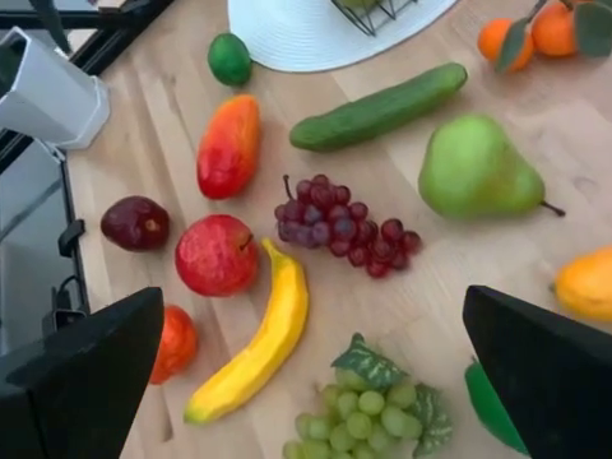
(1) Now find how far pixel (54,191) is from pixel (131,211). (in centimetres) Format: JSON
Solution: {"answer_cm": 206.4}
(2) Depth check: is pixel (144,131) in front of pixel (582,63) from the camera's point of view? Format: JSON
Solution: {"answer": false}
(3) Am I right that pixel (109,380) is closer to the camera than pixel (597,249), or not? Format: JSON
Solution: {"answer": true}
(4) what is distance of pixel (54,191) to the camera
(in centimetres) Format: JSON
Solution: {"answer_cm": 213.5}
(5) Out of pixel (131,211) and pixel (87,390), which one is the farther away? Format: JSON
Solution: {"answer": "pixel (131,211)"}
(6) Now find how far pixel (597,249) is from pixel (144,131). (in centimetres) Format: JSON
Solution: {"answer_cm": 53.6}
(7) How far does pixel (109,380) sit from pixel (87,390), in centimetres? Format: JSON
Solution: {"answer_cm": 0.7}
